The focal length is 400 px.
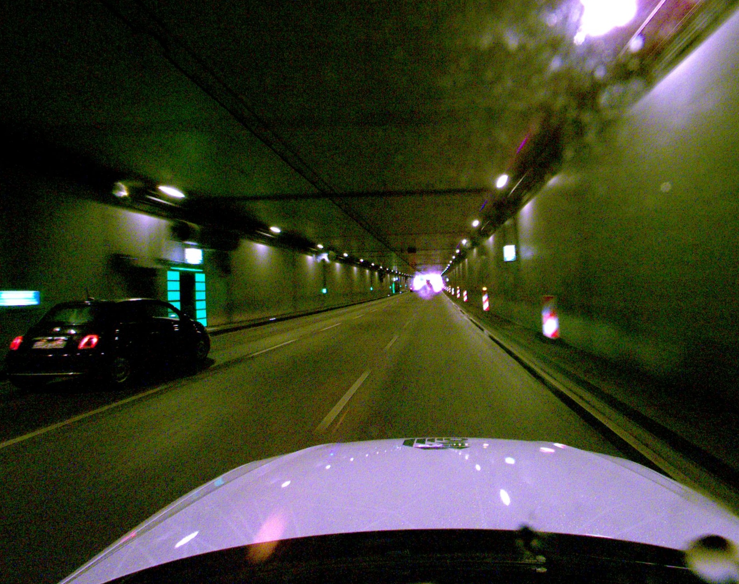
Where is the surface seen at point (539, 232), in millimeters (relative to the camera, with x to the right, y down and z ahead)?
(5058, -1742, 11128)

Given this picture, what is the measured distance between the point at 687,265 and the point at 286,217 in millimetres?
17451

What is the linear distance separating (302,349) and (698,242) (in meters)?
9.12

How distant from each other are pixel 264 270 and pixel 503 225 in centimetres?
1316

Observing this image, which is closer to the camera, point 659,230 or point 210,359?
point 659,230

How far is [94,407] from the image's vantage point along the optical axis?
615 centimetres

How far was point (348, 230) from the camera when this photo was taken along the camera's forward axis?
24.1 metres

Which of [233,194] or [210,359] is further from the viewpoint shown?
[233,194]

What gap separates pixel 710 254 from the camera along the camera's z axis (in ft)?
13.1

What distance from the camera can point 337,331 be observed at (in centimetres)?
1553

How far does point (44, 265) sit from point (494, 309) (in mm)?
17519

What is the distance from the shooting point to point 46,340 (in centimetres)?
638

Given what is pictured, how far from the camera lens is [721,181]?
12.4 ft

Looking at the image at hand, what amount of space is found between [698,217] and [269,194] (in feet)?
44.9

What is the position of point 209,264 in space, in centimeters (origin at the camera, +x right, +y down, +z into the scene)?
(-645, -114, 1772)

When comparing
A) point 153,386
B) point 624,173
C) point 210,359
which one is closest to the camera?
point 624,173

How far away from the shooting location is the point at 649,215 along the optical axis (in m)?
5.23

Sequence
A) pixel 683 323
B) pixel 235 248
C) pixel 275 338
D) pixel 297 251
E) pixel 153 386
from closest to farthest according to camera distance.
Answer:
1. pixel 683 323
2. pixel 153 386
3. pixel 275 338
4. pixel 235 248
5. pixel 297 251

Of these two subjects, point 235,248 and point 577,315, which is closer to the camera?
point 577,315

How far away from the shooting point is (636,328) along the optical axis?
571 cm

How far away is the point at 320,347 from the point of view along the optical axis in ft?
36.7

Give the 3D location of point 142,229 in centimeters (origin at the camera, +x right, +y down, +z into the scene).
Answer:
(-712, -201, 1408)

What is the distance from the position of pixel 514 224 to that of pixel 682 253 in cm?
1056
